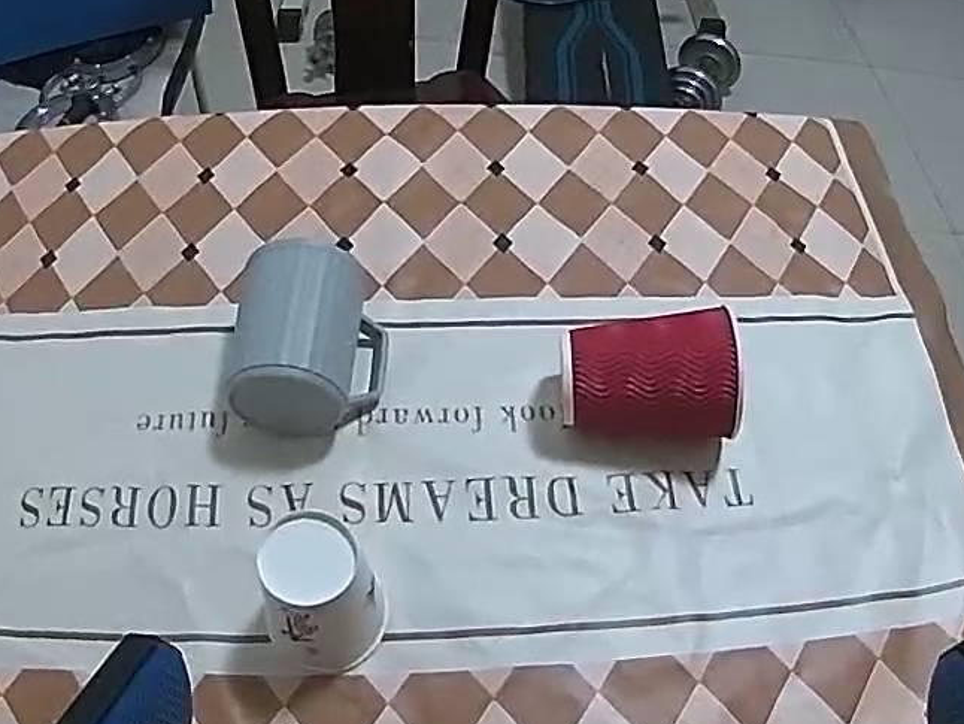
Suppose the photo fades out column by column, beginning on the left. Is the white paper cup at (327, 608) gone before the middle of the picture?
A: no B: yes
B
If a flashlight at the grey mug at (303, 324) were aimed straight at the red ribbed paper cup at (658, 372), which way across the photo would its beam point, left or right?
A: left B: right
B
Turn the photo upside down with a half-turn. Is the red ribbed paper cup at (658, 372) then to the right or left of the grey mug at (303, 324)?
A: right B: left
B
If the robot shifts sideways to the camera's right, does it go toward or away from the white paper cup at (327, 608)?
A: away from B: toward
A
